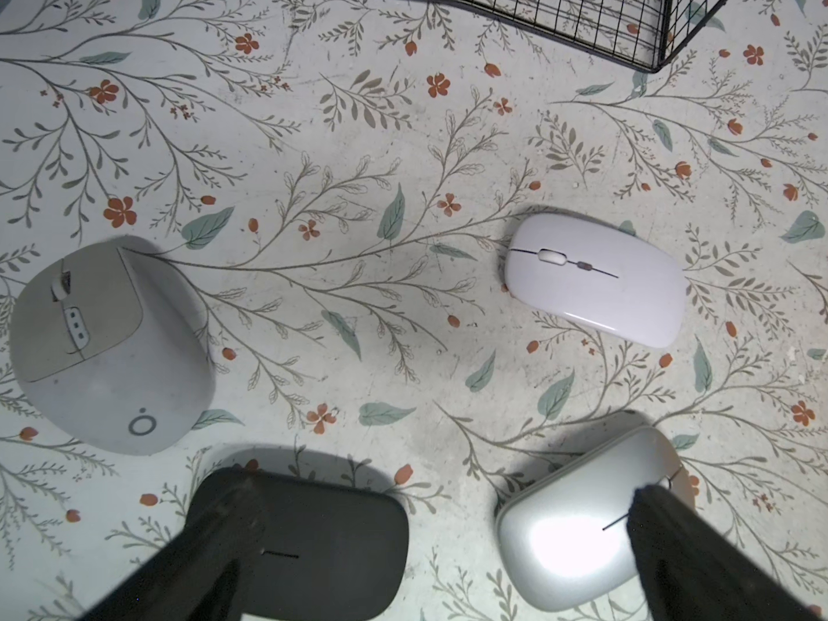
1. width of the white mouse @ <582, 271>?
5.6 centimetres
